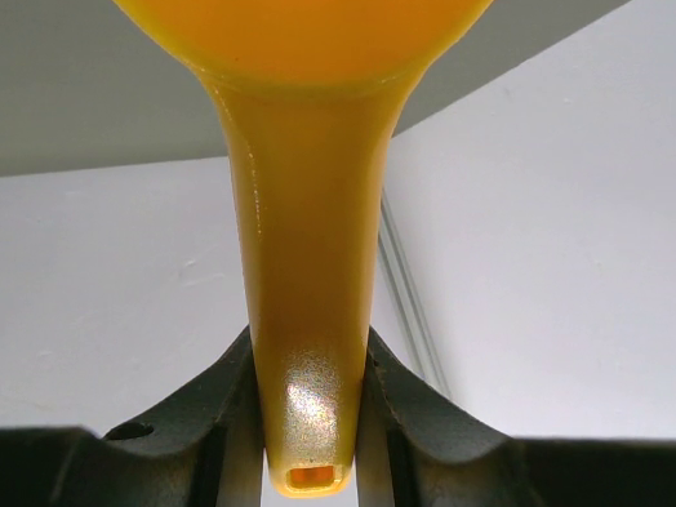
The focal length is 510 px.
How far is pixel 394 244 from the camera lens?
805 millimetres

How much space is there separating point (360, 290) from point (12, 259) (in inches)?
19.88

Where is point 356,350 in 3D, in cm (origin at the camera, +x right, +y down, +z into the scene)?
(0.4, 2.0, 10.3)

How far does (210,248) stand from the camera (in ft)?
2.022

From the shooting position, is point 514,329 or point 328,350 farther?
point 514,329

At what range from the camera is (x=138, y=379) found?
0.531 meters

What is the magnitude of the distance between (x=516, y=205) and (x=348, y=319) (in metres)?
0.617

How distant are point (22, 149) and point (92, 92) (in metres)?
0.104

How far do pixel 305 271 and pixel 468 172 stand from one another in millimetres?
654

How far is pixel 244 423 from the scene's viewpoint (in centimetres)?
7.9

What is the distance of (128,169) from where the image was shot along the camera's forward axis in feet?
1.863

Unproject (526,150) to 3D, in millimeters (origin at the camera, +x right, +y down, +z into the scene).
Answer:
(237, -129, 638)

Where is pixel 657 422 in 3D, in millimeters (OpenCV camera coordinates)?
(370, 196, 588)

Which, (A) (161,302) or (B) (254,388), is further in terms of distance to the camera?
(A) (161,302)

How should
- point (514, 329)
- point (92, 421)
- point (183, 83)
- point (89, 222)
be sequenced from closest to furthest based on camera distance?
point (183, 83), point (92, 421), point (89, 222), point (514, 329)

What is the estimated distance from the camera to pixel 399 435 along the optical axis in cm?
6.8

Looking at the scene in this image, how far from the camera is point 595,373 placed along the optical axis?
63.3 cm

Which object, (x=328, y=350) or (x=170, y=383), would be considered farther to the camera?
(x=170, y=383)

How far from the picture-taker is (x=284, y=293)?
0.092 m

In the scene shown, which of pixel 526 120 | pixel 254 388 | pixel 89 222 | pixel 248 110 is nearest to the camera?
pixel 248 110

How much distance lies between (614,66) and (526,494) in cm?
62.9

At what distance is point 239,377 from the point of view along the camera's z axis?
94mm

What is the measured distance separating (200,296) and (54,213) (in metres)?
0.180
